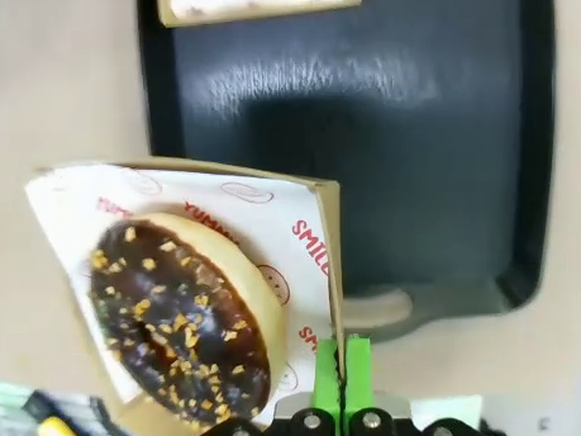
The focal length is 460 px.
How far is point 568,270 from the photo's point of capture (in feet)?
1.11

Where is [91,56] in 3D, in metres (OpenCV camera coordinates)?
(-0.159, -0.128, 0.326)

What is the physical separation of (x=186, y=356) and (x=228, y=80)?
0.733ft

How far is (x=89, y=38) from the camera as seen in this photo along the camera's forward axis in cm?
32.2

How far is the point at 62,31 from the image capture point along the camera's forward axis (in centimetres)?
32.1

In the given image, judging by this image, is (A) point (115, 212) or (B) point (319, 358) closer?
(B) point (319, 358)

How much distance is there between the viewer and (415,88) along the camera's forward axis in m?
0.31

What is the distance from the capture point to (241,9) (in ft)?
0.91

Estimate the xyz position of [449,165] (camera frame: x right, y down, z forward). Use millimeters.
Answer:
(116, -39, 321)

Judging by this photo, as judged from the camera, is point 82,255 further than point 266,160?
No

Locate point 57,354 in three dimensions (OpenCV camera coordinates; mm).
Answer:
(-247, 138, 425)

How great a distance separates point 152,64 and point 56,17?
111mm

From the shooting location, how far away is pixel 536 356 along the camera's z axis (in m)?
0.37

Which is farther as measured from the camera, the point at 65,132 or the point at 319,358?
the point at 65,132

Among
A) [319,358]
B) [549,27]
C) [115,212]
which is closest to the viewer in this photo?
[319,358]

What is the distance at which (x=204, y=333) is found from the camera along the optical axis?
0.14 meters

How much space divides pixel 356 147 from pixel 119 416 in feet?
0.76

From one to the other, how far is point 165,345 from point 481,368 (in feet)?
1.07

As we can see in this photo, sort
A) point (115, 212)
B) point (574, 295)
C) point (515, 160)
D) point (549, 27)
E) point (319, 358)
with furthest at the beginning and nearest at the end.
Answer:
point (574, 295), point (515, 160), point (549, 27), point (115, 212), point (319, 358)

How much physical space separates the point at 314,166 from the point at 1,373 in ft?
1.44

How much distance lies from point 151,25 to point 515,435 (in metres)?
1.86

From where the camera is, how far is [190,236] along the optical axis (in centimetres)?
13.8

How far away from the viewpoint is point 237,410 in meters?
0.15
